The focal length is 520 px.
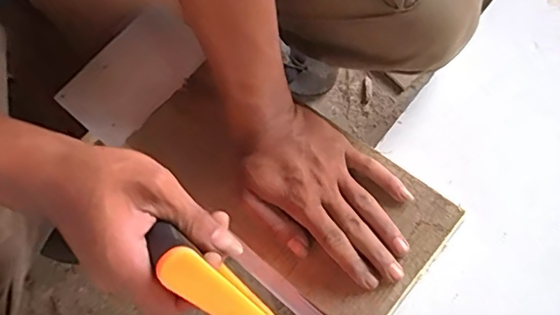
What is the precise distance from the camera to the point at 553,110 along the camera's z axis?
436 millimetres

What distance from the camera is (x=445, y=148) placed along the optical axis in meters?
0.45

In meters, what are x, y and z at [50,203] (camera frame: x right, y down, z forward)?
(-0.130, 0.027, 0.323)

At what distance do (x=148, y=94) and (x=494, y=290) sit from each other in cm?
38.7

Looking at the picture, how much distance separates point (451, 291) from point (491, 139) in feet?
0.46

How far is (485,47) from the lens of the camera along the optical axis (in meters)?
0.47

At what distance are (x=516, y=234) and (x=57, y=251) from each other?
0.60 m

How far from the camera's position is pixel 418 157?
453mm

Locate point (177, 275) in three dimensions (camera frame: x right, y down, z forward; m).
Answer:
(-0.052, 0.063, 0.287)

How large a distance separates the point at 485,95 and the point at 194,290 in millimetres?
316

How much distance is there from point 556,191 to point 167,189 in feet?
1.04

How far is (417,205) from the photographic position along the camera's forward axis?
0.41 m

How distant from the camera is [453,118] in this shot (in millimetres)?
459

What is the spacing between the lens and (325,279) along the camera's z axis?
402 mm

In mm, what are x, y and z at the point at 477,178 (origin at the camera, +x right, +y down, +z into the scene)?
(176, 19, 439)

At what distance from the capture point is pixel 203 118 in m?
0.50

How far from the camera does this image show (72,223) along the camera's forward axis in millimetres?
318

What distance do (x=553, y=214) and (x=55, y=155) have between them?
374 millimetres
